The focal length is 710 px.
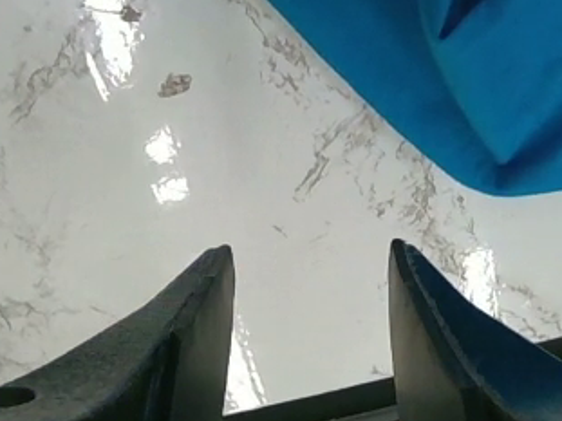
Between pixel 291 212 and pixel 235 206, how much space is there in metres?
0.019

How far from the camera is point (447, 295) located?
11.7cm

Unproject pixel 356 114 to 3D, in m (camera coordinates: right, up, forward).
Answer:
(0.024, 0.031, 0.226)

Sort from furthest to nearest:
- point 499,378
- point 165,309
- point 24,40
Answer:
point 24,40
point 165,309
point 499,378

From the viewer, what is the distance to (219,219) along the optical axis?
24.2cm

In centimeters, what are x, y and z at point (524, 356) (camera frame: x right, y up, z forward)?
(3.1, -1.9, 9.0)

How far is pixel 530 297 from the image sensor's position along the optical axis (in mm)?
270

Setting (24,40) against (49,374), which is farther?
(24,40)

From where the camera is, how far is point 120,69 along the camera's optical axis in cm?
21.3

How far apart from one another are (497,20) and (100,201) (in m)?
0.136

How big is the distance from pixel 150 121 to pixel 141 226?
0.038m

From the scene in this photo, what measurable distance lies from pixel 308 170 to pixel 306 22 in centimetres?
5.3

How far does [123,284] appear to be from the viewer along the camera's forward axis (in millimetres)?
252

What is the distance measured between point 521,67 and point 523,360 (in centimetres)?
12.0

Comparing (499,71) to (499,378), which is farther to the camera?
(499,71)

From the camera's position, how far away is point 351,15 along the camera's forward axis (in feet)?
0.652

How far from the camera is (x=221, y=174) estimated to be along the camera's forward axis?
23.3cm

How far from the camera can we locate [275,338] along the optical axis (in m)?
0.270

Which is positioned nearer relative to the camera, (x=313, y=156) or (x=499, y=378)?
(x=499, y=378)

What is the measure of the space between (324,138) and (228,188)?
0.118 feet

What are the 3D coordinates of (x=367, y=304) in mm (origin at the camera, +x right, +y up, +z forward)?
(33, -35, 265)

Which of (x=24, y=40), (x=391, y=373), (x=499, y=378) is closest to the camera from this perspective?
(x=499, y=378)

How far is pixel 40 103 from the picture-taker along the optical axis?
21.7 centimetres
